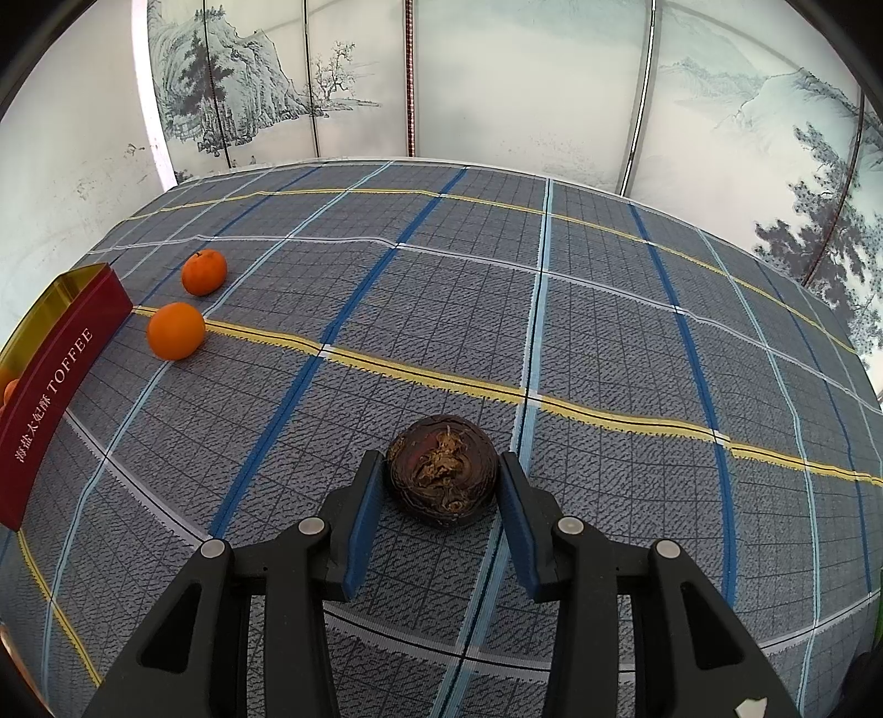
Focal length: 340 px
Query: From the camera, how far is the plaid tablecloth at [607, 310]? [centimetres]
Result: 18.9
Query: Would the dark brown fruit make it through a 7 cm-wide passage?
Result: Yes
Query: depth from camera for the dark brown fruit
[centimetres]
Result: 9.9
